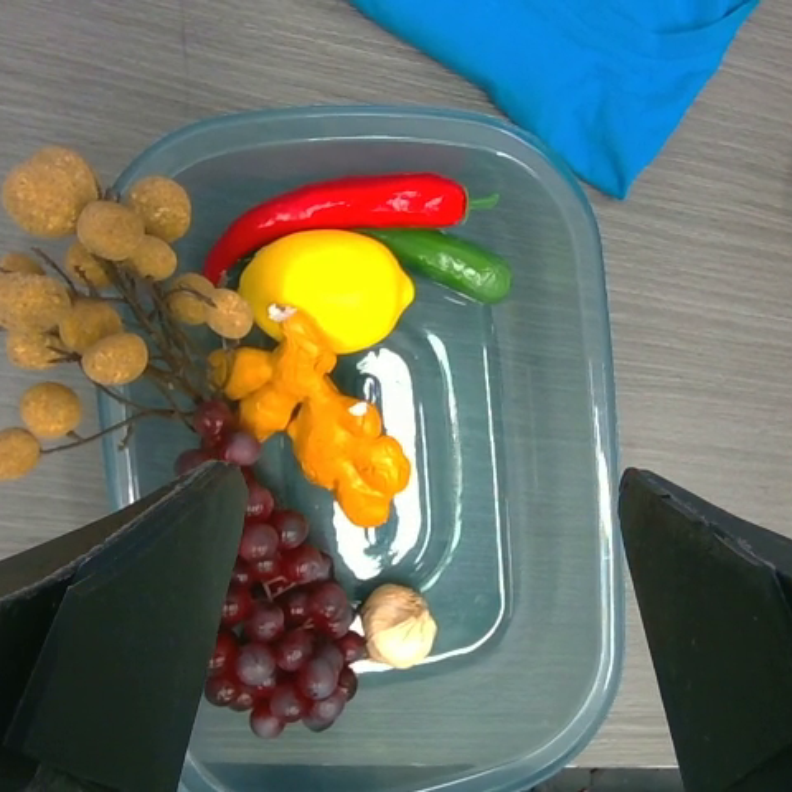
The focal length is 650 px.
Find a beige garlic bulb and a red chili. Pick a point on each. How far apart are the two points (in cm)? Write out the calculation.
Beige garlic bulb: pixel (400, 626), depth ≈ 36.7 cm
Red chili: pixel (403, 198), depth ≈ 33.8 cm
Offset across the image ≈ 23.3 cm
Depth offset = 36.7 - 33.8 = 2.9 cm
Total distance = √(offset across the image² + depth offset²) = √(23.3² + 2.9²) = 23.5 cm
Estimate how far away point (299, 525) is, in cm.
34.2
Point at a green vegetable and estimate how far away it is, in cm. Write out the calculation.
Pixel: (454, 263)
Edges: (379, 229), (509, 286)
Size in the image = √((509 - 379)² + (286 - 229)²) = 142 px
Real size ≈ 8.3 cm
Distance = focal length · real size / size in the image = 650 · 8.3 / 142 = 38.0 cm
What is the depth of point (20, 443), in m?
0.27
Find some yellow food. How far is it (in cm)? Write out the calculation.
Pixel: (337, 276)
Edges: (246, 268), (406, 306)
Size in the image = √((406 - 246)² + (306 - 268)²) = 164 px
Real size ≈ 8.5 cm
Distance = focal length · real size / size in the image = 650 · 8.5 / 164 = 33.7 cm
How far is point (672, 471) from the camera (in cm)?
44.4
